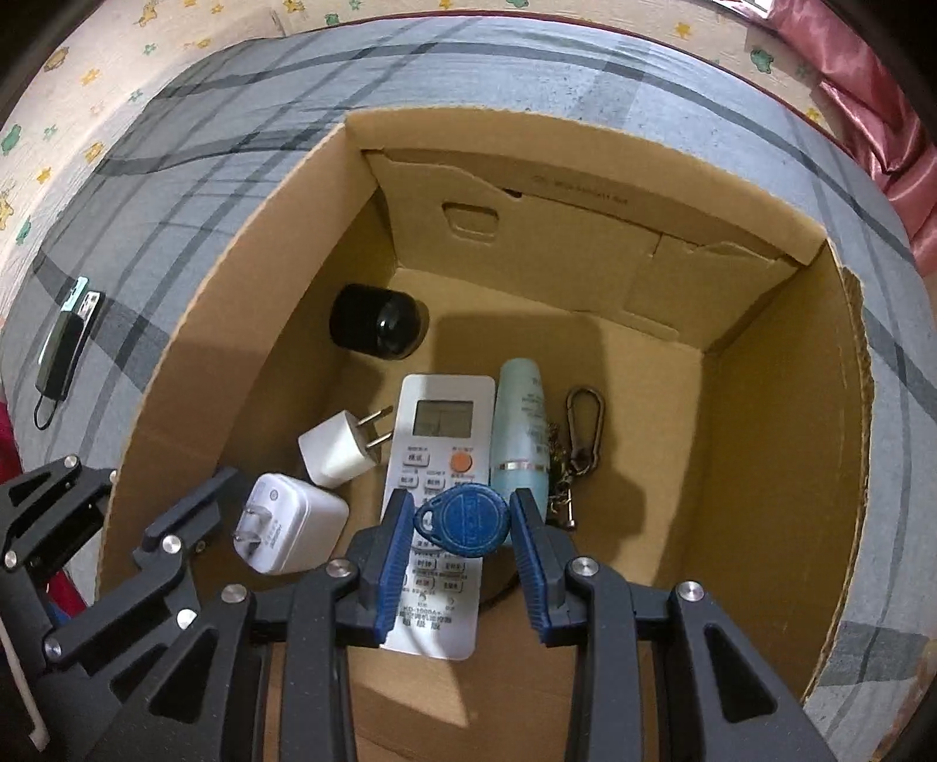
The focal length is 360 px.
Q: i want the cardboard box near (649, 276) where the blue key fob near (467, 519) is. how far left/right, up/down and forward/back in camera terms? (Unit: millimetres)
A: Left: 88 mm, down: 101 mm, back: 29 mm
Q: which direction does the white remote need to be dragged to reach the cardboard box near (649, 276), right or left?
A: Right
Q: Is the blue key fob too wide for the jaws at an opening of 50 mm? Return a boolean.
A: False
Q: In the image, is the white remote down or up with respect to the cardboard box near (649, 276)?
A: Down
